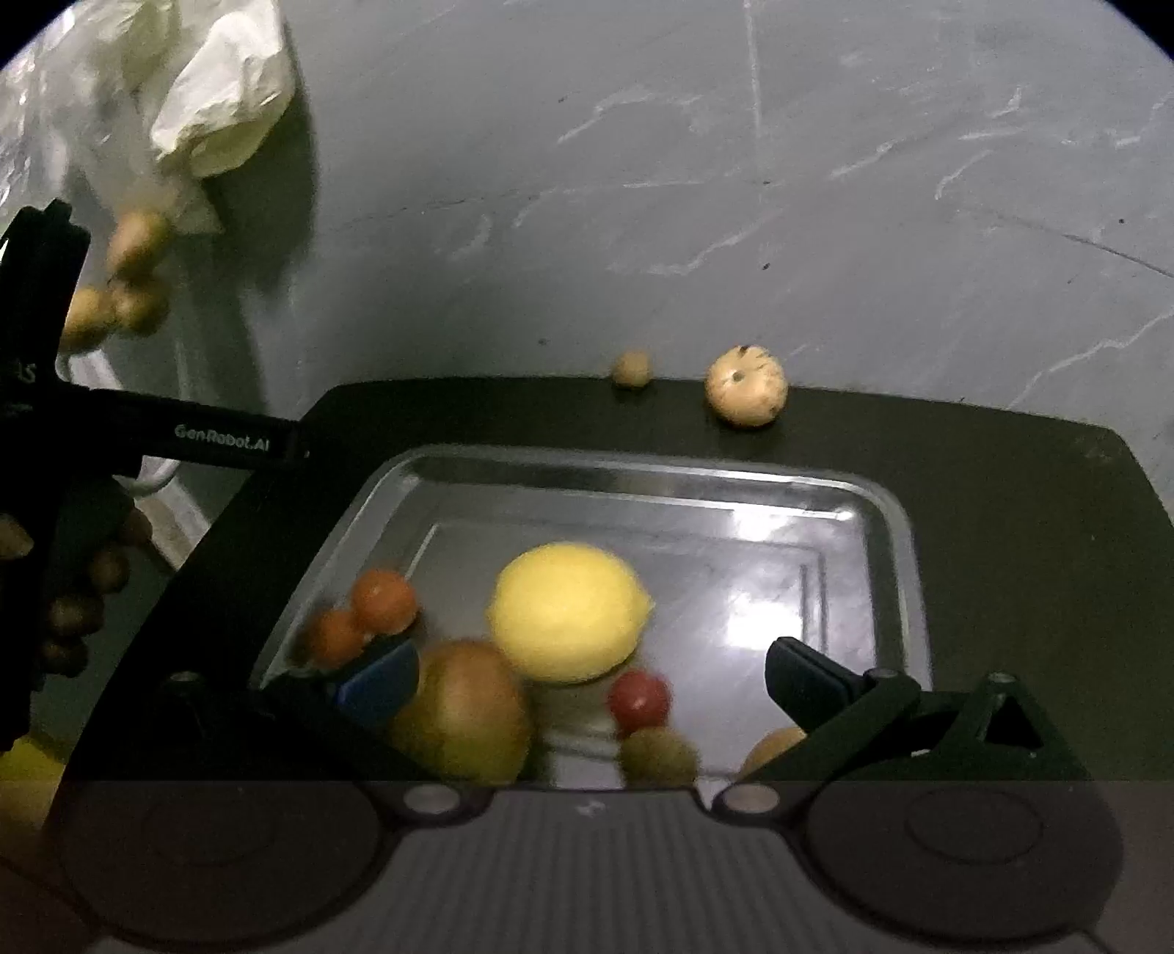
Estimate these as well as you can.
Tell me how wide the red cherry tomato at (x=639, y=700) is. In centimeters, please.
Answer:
2.4
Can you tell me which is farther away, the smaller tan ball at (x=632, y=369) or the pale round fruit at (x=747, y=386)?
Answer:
smaller tan ball
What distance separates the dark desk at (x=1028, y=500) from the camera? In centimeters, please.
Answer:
26.1
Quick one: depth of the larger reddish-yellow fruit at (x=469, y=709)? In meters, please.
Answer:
0.175
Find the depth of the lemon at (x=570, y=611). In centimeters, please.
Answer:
20.4
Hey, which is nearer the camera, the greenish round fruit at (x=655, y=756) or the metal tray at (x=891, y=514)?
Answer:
greenish round fruit
